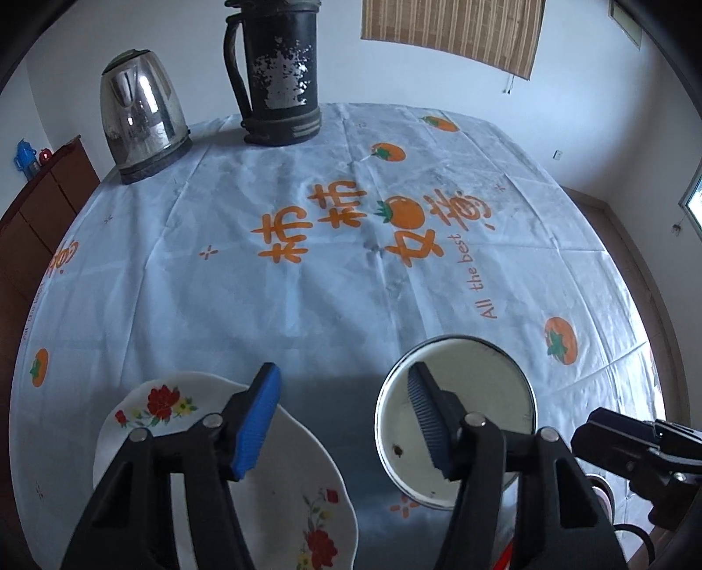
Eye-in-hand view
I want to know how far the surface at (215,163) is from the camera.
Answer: 34.2 cm
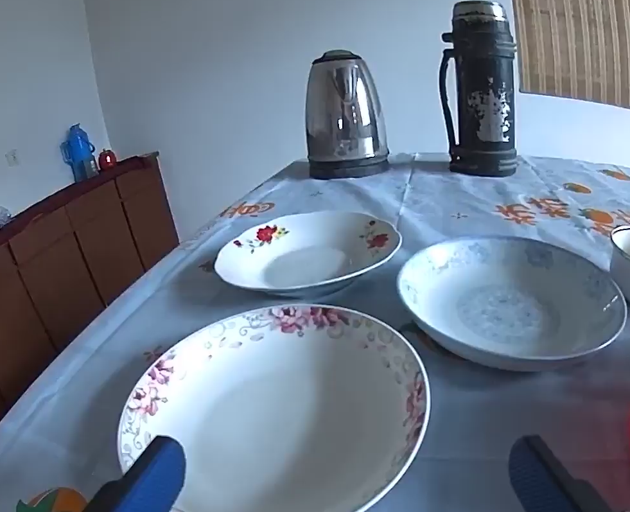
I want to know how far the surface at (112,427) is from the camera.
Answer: 22.6 cm
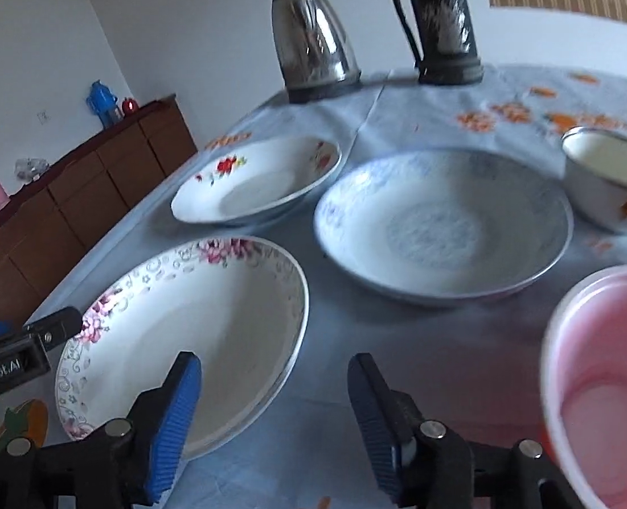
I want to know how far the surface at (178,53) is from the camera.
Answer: 199.6 cm
